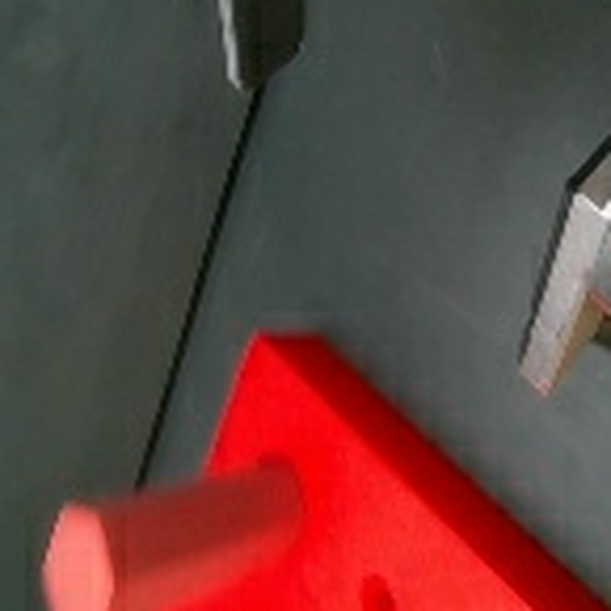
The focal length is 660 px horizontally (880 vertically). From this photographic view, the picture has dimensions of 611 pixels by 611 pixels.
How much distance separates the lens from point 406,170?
31.1 centimetres

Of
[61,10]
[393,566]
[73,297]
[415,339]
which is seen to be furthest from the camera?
[73,297]

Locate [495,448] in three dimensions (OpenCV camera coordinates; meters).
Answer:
(0.083, 0.047, 0.282)

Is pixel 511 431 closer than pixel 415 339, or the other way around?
pixel 511 431

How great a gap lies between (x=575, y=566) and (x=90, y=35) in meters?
0.291

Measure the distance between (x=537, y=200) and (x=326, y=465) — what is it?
122 millimetres

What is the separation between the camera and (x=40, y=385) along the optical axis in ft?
1.232

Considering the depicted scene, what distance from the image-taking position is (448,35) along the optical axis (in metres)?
0.300

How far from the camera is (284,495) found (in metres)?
0.270

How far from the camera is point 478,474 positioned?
0.286 m

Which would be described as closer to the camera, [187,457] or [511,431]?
[511,431]

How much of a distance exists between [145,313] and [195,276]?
32 mm

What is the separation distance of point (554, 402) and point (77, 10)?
263 mm

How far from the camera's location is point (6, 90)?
0.335 metres

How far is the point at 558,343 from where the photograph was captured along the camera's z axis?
0.393 feet

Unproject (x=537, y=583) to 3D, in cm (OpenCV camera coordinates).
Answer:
(8.7, 7.8, 24.0)

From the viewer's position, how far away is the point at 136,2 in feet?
1.098

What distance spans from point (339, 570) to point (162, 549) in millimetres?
83

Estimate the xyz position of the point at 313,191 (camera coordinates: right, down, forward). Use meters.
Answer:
(0.005, -0.044, 0.341)

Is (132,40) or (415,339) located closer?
(415,339)

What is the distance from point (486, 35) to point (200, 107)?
15.0 cm

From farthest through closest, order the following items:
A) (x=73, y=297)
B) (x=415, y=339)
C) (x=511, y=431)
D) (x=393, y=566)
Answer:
(x=73, y=297) > (x=415, y=339) > (x=511, y=431) > (x=393, y=566)

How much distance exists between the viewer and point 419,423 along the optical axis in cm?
30.3
